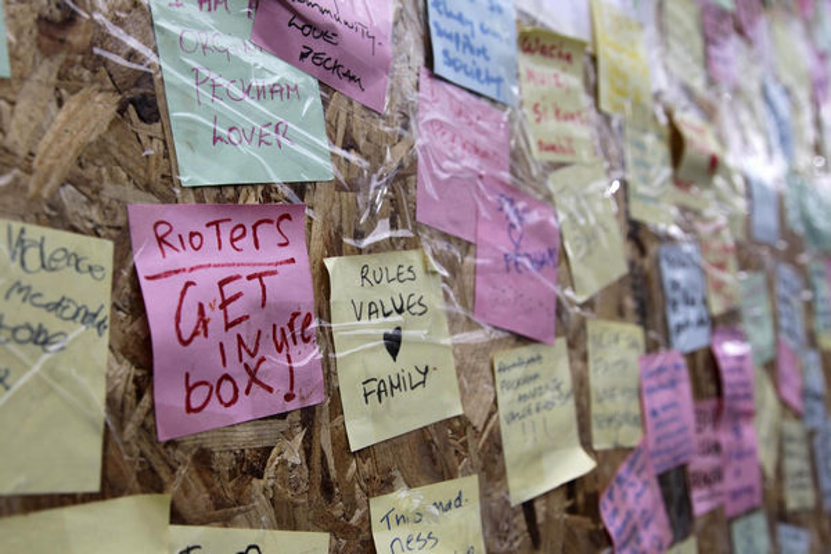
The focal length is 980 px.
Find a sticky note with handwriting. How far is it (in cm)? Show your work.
Position in the image: (226, 313)
Endpoints: (212, 205), (240, 421)
Span in pixels = sqrt((240 - 212)^2 + (421 - 205)^2) = 218 px
Actual span ≈ 8.2 cm
Depth = focal length * actual span / span in pixels = 980 * 8.2 / 218 = 36.9 cm
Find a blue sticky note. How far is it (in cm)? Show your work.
Position in the image: (684, 297)
Endpoints: (677, 244), (691, 351)
Span in pixels = sqrt((691 - 677)^2 + (351 - 244)^2) = 108 px
Actual span ≈ 6.7 cm
Depth = focal length * actual span / span in pixels = 980 * 6.7 / 108 = 60.8 cm
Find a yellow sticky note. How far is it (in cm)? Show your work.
Position in the image: (391, 345)
Endpoints: (381, 254), (400, 434)
Span in pixels = sqrt((400 - 381)^2 + (434 - 254)^2) = 181 px
Actual span ≈ 7.7 cm
Depth = focal length * actual span / span in pixels = 980 * 7.7 / 181 = 41.7 cm
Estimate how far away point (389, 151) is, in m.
0.430
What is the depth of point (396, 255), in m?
0.426
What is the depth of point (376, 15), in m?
0.429
